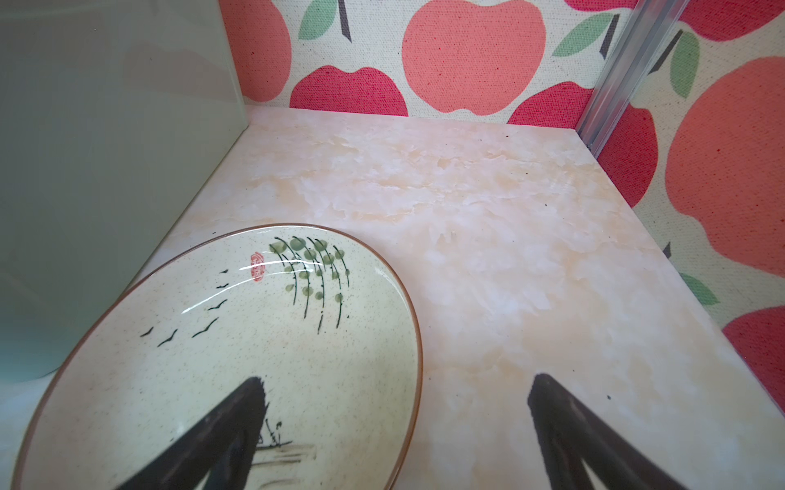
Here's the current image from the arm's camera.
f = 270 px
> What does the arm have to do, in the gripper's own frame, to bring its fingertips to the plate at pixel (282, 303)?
left: 0.079 meters; down: 0.041 meters; forward: 0.092 meters
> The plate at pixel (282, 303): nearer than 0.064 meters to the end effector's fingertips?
no
